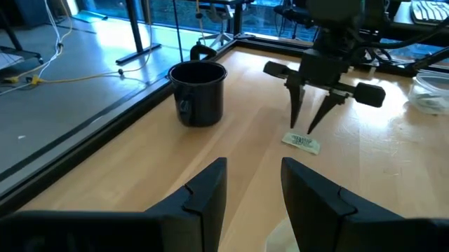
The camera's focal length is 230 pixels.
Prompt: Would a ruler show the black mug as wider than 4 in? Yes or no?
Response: no

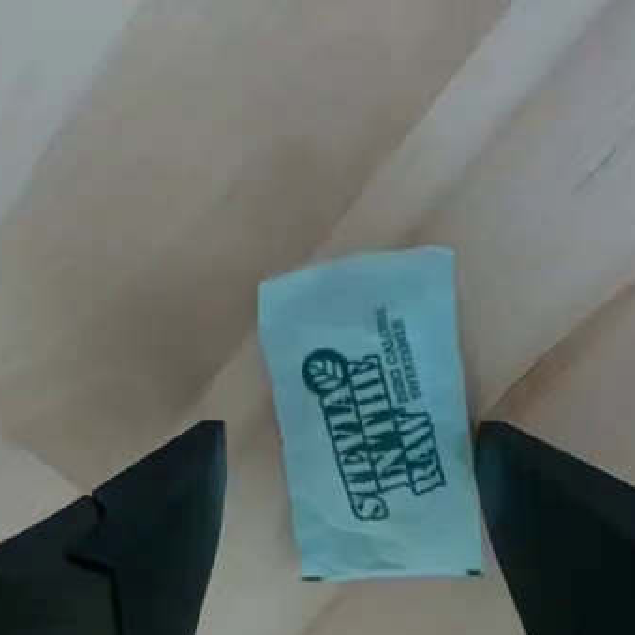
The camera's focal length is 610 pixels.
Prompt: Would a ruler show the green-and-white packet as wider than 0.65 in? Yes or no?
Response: yes

